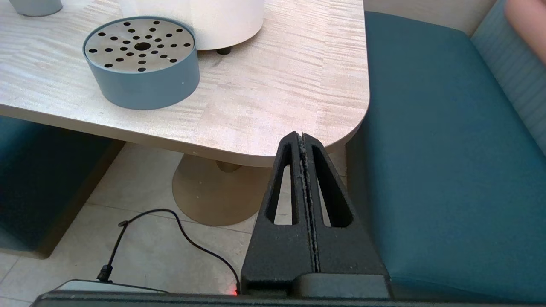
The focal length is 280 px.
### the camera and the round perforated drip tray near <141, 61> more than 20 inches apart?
No

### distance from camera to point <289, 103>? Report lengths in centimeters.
33.9 centimeters

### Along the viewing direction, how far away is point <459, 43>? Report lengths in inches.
44.1 inches

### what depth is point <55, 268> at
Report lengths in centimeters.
84.2 centimeters

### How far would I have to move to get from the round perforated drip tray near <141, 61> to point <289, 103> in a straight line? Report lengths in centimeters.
17.1 centimeters

